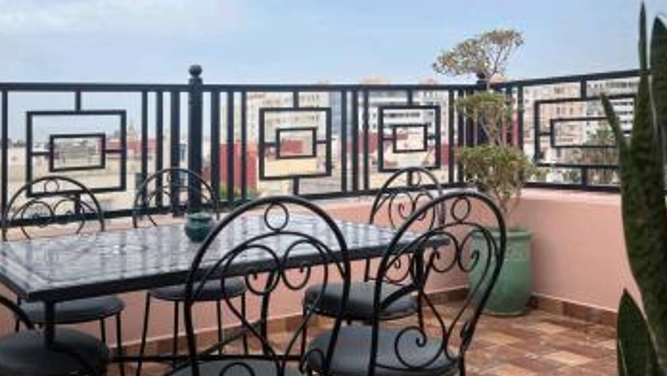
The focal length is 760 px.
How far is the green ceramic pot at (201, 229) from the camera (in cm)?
266.4
